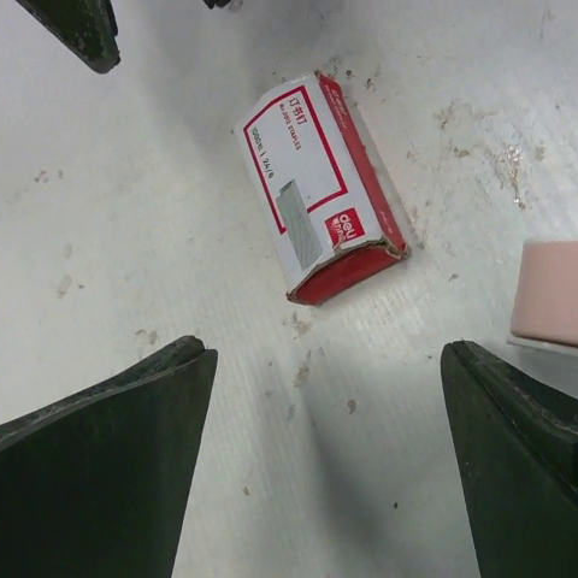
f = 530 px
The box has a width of 3.7 centimeters.
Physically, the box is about 7.0 centimeters in length.
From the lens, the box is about 15.5 centimeters away.
